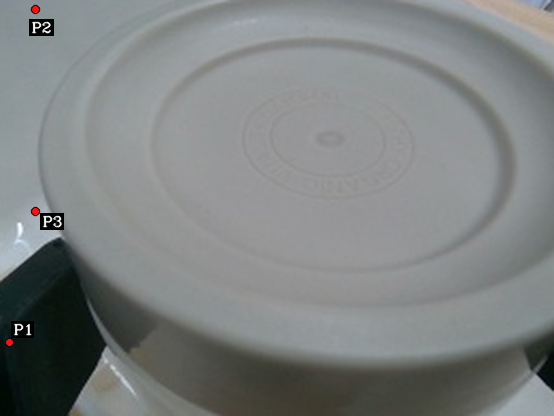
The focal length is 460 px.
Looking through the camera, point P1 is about six centimetres away.
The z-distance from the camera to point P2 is sixteen centimetres.
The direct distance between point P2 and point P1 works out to fourteen centimetres.
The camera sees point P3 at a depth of nineteen centimetres.
